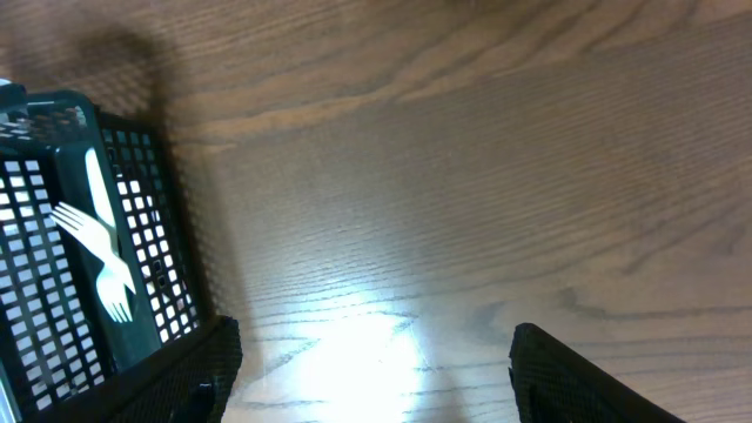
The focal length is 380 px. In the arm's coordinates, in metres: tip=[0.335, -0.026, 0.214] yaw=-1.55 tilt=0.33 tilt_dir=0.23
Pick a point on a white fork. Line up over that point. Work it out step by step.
White fork: at (72, 219)
Spot straight below the gripper: (393, 222)
Gap right in the picture ≈ -0.273 m
Gap up in the picture ≈ 0.001 m
Picture right, in the arm's axes = (cos(yaw), sin(yaw)) = (cos(-1.55), sin(-1.55)) = (0.021, -1.000)
Picture up, in the arm's axes = (-sin(yaw), cos(yaw)) = (1.000, 0.021)
Move = gap right × picture right + gap up × picture up = -0.273 × (0.021, -1.000) + 0.001 × (1.000, 0.021) = (-0.005, 0.273) m
New position = tip + move = (0.335, -0.026) + (-0.005, 0.273) = (0.330, 0.247) m
Length of the move = √((-0.005)² + 0.273²) = 0.273 m
Lined up already (within 0.02 m)? 0.273 ≥ 0.02, so no
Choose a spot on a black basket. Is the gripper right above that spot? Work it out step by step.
Black basket: at (66, 347)
Spot straight below the gripper: (393, 222)
Gap right in the picture ≈ -0.270 m
Gap up in the picture ≈ -0.104 m
Picture right, in the arm's axes = (cos(yaw), sin(yaw)) = (cos(-1.55), sin(-1.55)) = (0.021, -1.000)
Picture up, in the arm's axes = (-sin(yaw), cos(yaw)) = (1.000, 0.021)
Move = gap right × picture right + gap up × picture up = -0.270 × (0.021, -1.000) + (-0.104) × (1.000, 0.021) = (-0.110, 0.268) m
New position = tip + move = (0.335, -0.026) + (-0.110, 0.268) = (0.225, 0.242) m
Length of the move = √((-0.110)² + 0.268²) = 0.290 m
Lined up (within 0.02 m)? 0.290 ≥ 0.02, so no
